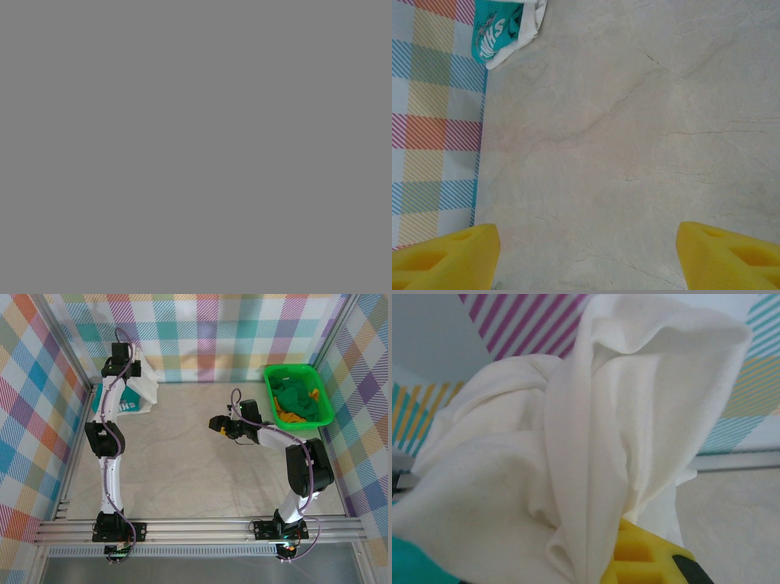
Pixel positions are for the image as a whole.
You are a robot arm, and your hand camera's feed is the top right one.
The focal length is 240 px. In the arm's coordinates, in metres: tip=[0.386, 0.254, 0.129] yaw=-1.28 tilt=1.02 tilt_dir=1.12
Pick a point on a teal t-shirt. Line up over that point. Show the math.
Teal t-shirt: at (494, 31)
Where the gripper would land: (713, 210)
Gap right in the image ~ -0.325 m
Gap up in the image ~ 0.289 m
Image right, in the arm's axes = (cos(yaw), sin(yaw)) = (cos(-1.28), sin(-1.28)) = (0.287, -0.958)
Image up, in the arm's axes = (-sin(yaw), cos(yaw)) = (0.958, 0.287)
Move = gap right * image right + gap up * image up = -0.325 * (0.287, -0.958) + 0.289 * (0.958, 0.287) = (0.184, 0.394) m
Target = tip + move = (0.386, 0.254) + (0.184, 0.394) = (0.570, 0.648) m
Length of the move = sqrt(0.184**2 + 0.394**2) = 0.435 m
Lined up already (within 0.02 m)? 0.435 >= 0.02, so no
